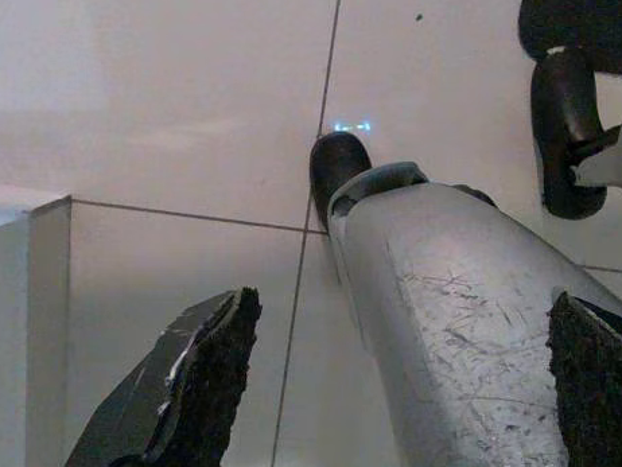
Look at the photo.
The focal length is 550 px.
Give me the direct distance from the surface at x=220, y=16 to the surface at x=273, y=261. (Unit: mm) Tell me briefly.
Straight-line distance, the surface at x=220, y=16 to the surface at x=273, y=261: 279 mm.
Give me the direct distance from the surface at x=115, y=20 to the surface at x=465, y=255. (Unit: mm) Tell me briefly.
Straight-line distance, the surface at x=115, y=20 to the surface at x=465, y=255: 556 mm.
Give me the direct distance from the surface at x=360, y=98 to the surface at x=504, y=376. (Unit: mm) Tell me briefly.
Straight-line distance, the surface at x=360, y=98 to the surface at x=504, y=376: 528 mm.
